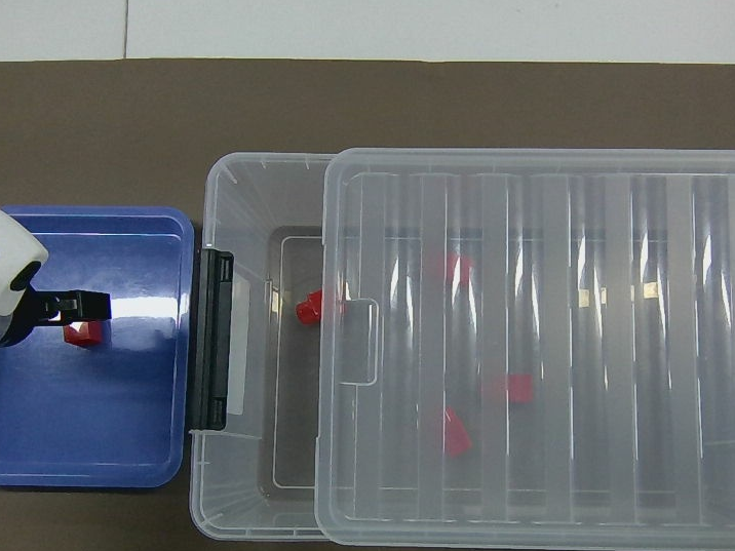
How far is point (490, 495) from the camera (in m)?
0.67
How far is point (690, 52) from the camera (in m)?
0.90
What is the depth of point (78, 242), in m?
0.87
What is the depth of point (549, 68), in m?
0.89
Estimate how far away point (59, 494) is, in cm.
83.8
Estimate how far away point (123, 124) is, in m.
0.89
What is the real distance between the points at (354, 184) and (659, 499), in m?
0.42
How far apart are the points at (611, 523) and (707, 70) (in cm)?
60.0
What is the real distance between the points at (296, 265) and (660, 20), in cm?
56.7
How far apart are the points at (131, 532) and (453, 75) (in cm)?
68.7
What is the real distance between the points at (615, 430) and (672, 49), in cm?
54.3
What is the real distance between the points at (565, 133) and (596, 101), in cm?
5.9
